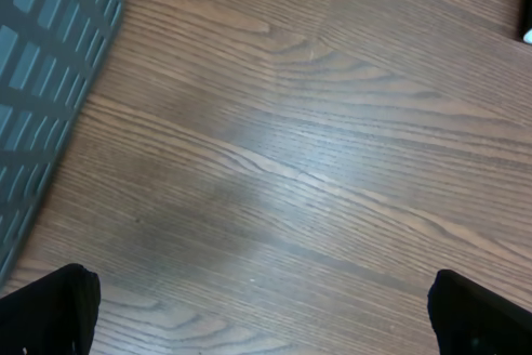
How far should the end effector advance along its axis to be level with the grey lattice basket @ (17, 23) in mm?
110 mm
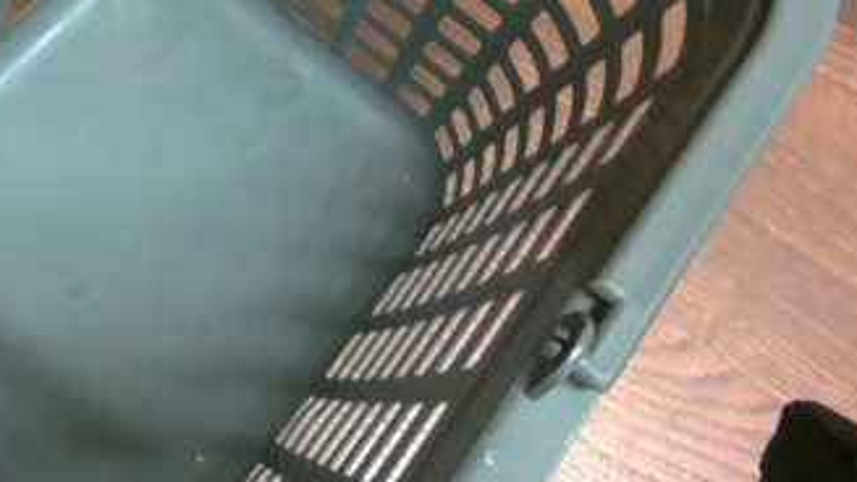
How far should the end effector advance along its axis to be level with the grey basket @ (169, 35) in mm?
371 mm
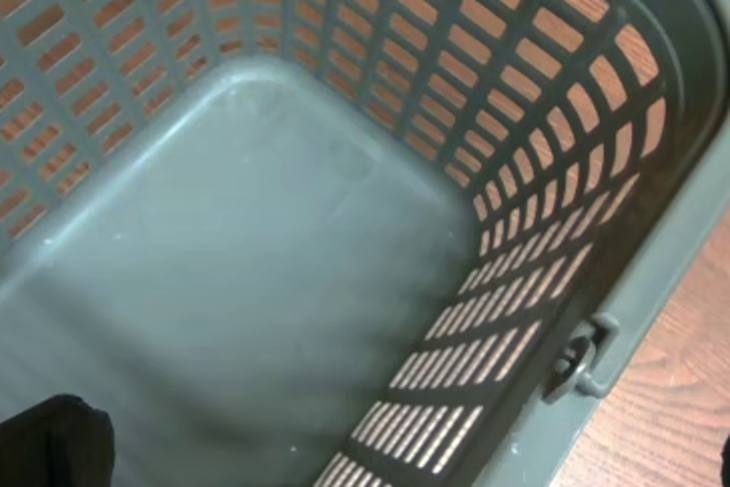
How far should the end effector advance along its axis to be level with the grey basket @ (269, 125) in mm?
371 mm
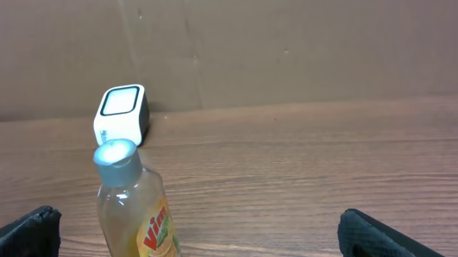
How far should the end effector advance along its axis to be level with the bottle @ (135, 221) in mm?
83 mm
